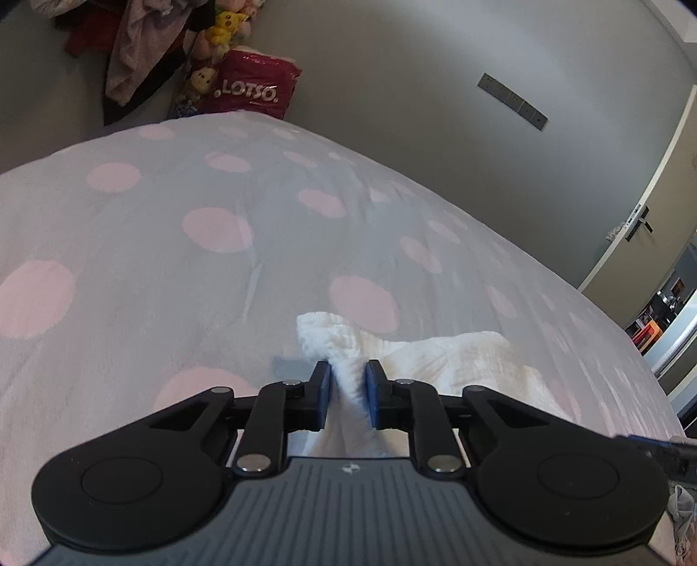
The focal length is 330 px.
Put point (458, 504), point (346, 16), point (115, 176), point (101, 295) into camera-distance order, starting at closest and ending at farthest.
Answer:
1. point (458, 504)
2. point (101, 295)
3. point (115, 176)
4. point (346, 16)

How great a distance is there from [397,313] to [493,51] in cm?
172.5

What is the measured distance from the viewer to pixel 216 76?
1.254 metres

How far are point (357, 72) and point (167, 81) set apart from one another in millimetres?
1004

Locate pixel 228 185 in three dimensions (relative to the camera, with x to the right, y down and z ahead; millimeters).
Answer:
(-148, -128, 362)

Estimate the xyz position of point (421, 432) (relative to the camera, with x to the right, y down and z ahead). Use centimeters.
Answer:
(1.7, 3.5, 7.3)

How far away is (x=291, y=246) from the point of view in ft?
1.043

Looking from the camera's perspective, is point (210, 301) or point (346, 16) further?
point (346, 16)

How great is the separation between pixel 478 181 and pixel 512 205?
0.820 ft

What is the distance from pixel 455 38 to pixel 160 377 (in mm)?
1839

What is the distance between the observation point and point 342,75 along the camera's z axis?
138.9 centimetres

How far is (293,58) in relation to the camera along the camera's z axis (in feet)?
4.436

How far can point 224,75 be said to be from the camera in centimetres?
119.4

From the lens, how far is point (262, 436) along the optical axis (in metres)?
0.070

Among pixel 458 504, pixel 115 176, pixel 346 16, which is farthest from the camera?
pixel 346 16

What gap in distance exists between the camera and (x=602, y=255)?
1584mm

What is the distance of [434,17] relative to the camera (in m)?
1.178

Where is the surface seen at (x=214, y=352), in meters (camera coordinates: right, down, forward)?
(-0.084, 0.039, 0.186)

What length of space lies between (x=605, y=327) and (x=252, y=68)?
1.760 meters

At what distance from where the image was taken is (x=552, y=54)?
1.155 m

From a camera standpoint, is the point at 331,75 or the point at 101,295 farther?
the point at 331,75

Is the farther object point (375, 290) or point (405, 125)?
point (405, 125)

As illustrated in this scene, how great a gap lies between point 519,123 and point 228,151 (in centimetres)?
160.6
